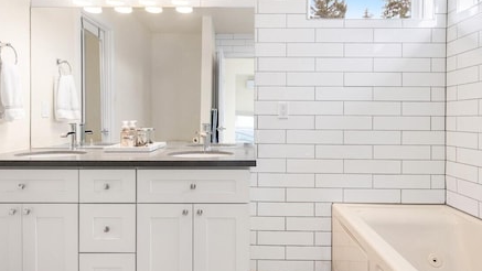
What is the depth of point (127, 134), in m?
2.621
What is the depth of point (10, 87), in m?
2.268
